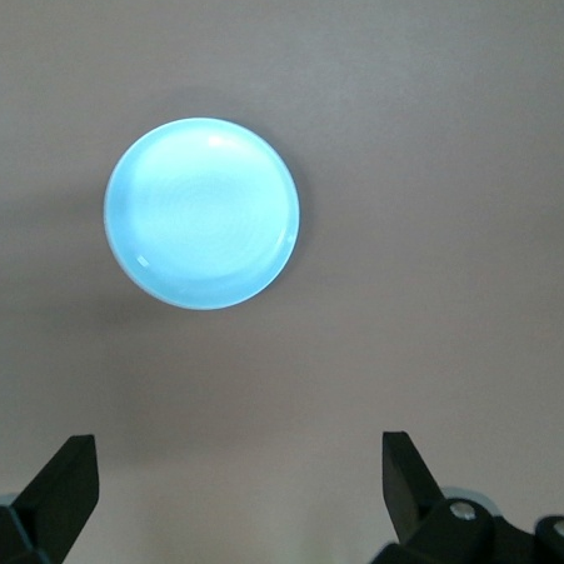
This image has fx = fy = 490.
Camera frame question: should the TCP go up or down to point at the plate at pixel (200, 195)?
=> Up
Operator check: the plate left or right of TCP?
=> Left
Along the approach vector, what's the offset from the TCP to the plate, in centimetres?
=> 32.5 cm
